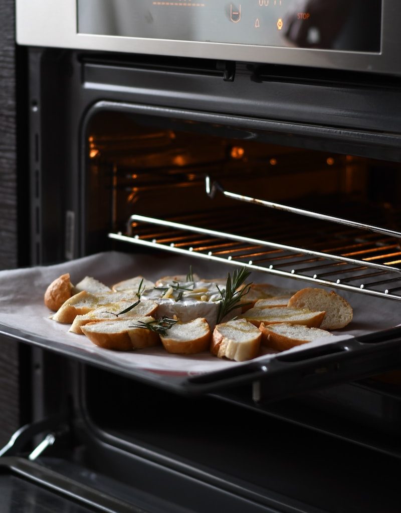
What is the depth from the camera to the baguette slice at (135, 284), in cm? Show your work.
Opposite edges: (111, 289), (152, 282)
Actual size across the line of sight ~ 5.2 cm
Apparent size = sqrt((152 - 111)**2 + (289 - 282)**2) = 42 px
Focal length ~ 1530 px
Distance = focal length * actual size / apparent size = 1530 * 5.2 / 42 = 189.4 cm
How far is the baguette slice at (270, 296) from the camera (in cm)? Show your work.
Opposite edges: (241, 301), (293, 293)
Actual size across the line of sight ~ 6.5 cm
Apparent size = sqrt((293 - 241)**2 + (301 - 293)**2) = 53 px
Distance = focal length * actual size / apparent size = 1530 * 6.5 / 53 = 187.6 cm
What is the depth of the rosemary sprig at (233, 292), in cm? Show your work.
Opposite edges: (246, 269), (216, 324)
Actual size across the line of sight ~ 7.3 cm
Apparent size = sqrt((246 - 216)**2 + (324 - 269)**2) = 63 px
Distance = focal length * actual size / apparent size = 1530 * 7.3 / 63 = 177.3 cm
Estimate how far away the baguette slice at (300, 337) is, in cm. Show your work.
Opposite edges: (261, 334), (333, 335)
Actual size across the line of sight ~ 7.9 cm
Apparent size = sqrt((333 - 261)**2 + (335 - 334)**2) = 72 px
Distance = focal length * actual size / apparent size = 1530 * 7.9 / 72 = 167.9 cm
